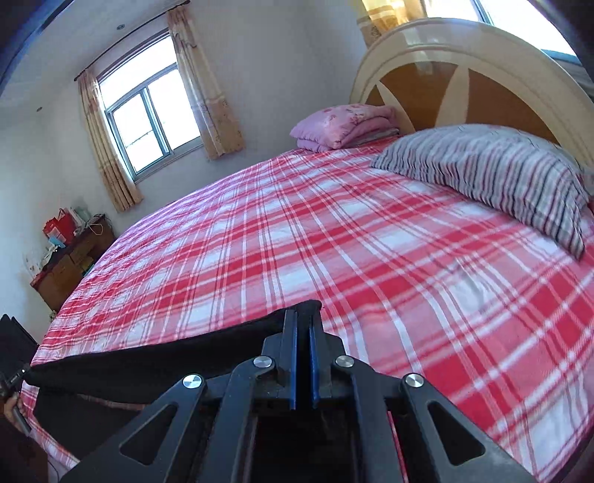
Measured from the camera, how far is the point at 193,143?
1.927 meters

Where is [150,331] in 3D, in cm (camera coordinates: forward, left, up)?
(33.4, 26.9, -13.8)

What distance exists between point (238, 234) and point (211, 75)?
1.983 meters

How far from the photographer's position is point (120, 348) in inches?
12.50

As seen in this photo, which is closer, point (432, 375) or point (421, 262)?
point (432, 375)

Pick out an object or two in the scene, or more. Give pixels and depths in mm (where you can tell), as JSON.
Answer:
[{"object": "striped pillow", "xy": [493, 174]}, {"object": "folded purple quilt", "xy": [345, 124], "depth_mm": 878}, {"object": "round headboard", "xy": [463, 64]}, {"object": "pants", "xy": [156, 356]}]

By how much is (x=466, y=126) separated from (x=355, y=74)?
3.755ft

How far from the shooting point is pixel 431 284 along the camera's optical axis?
20.9 centimetres

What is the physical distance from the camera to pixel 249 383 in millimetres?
67

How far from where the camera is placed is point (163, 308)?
1.255 feet

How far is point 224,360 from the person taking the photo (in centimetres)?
14.8

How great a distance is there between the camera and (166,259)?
566 millimetres

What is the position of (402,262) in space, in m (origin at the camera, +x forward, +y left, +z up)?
(0.266, -0.130, -0.008)

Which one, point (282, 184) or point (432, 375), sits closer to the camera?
point (432, 375)

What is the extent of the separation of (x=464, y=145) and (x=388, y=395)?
0.512 meters

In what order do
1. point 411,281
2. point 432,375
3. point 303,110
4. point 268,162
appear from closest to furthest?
point 432,375, point 411,281, point 268,162, point 303,110

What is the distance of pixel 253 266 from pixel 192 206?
2.570ft

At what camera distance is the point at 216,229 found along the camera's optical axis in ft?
2.025
